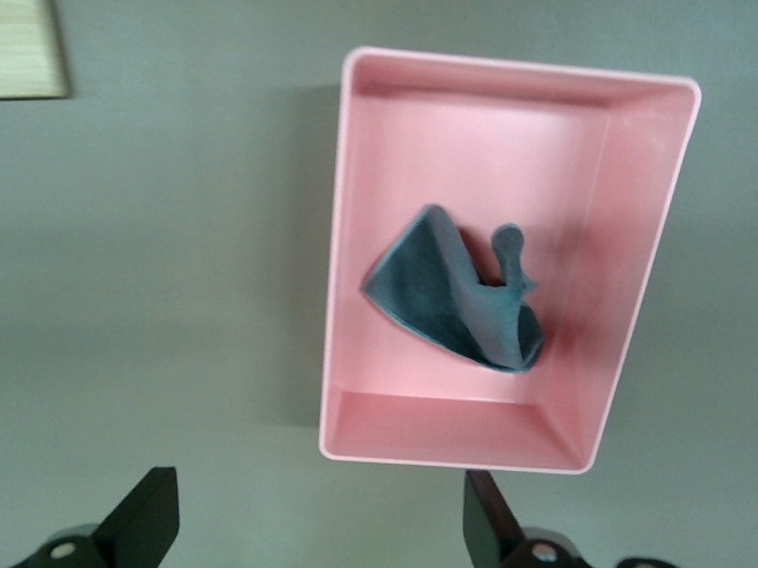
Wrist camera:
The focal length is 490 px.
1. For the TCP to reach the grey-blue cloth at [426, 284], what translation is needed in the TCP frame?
I'd say 3.1 in to the right, 1.7 in up and 12.3 in forward.
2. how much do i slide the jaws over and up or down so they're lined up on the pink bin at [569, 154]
Needs 8.0 in to the right and 6.4 in up to point at the pink bin.
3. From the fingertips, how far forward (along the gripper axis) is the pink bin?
11.4 in more.
